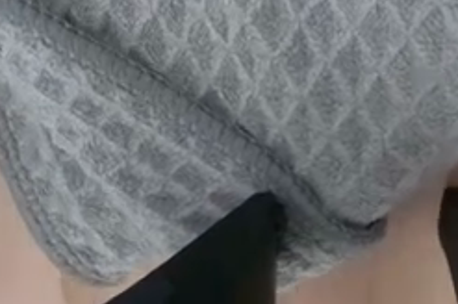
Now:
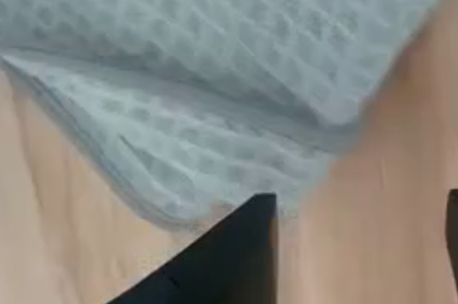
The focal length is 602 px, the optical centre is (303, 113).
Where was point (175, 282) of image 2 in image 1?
on the gripper
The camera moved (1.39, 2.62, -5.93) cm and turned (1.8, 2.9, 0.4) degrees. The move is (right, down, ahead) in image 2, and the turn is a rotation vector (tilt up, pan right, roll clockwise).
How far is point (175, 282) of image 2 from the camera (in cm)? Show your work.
Match in image 1: it moves with the camera, so can't triangulate
Depth ≈ 7.0 cm
